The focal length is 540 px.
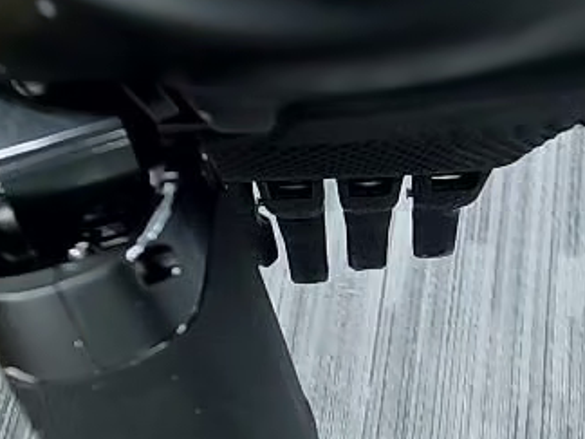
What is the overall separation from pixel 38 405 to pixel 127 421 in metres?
0.01

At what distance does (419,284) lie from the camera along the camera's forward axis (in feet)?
2.03

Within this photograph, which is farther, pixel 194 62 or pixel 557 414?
pixel 557 414

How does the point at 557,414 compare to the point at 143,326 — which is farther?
the point at 557,414

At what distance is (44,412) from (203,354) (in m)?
0.02

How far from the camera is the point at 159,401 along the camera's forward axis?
72mm

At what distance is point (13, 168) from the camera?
63 mm

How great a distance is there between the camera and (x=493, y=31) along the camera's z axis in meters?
0.05

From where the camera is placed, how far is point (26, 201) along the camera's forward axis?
0.214 ft

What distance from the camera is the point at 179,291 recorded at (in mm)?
69

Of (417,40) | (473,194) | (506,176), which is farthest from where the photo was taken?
(506,176)

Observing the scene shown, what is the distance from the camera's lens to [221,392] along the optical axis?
0.07 m

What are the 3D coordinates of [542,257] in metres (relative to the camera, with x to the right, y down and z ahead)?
(0.288, 0.044, 0.624)

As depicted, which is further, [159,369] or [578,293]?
[578,293]

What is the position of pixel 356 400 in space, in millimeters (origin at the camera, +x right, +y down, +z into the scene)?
(70, 197, 571)

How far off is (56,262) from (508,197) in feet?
2.14

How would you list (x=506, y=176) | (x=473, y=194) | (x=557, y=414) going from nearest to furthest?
1. (x=473, y=194)
2. (x=557, y=414)
3. (x=506, y=176)

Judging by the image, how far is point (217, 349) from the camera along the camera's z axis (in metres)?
0.07

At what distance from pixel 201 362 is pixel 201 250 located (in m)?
0.01

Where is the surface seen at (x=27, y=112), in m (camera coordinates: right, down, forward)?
(-0.028, -0.011, 0.062)

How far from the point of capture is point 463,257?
0.63 meters

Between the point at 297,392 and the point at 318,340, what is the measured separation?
20.57 inches

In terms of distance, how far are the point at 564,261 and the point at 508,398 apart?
17.4cm
